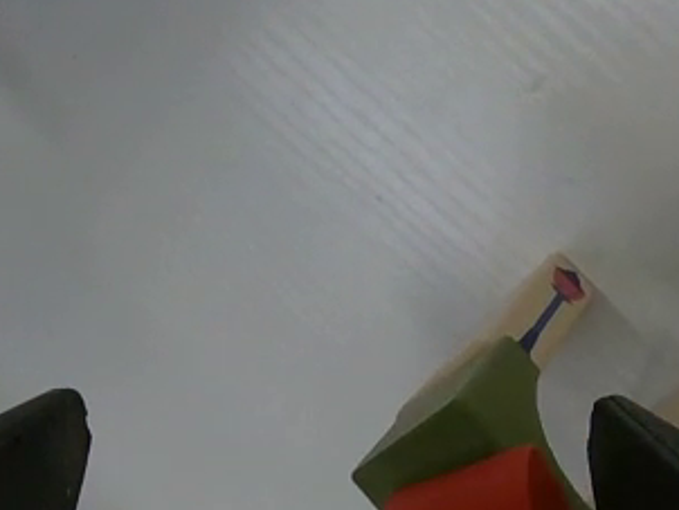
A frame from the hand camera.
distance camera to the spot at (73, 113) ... 28.2 cm
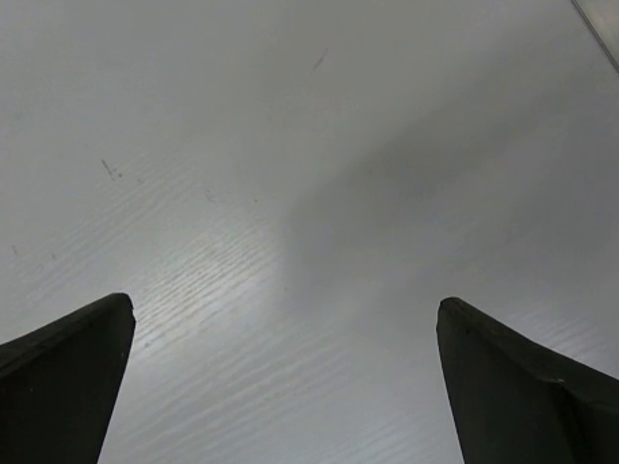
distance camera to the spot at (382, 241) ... 26.7 cm
